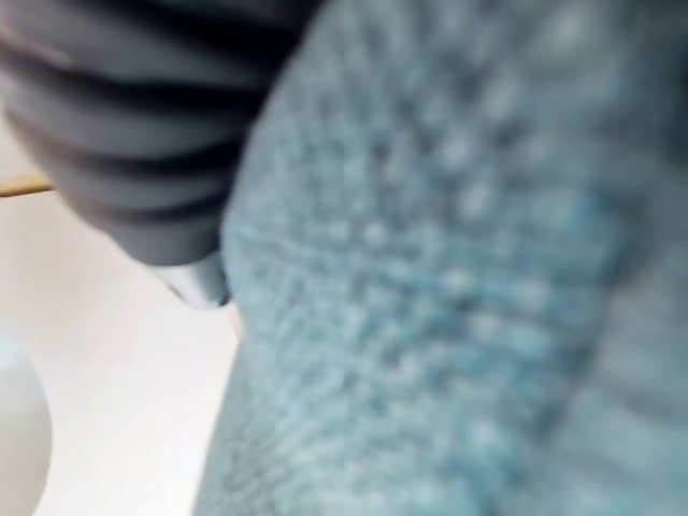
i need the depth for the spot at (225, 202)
Looks like 6.7 cm.
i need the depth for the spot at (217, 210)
Looks like 7.0 cm.
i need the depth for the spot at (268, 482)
Looks like 5.9 cm.
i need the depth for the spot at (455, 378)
Looks like 6.7 cm.
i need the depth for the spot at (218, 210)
Looks like 6.9 cm.
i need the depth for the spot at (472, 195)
Looks like 6.1 cm.
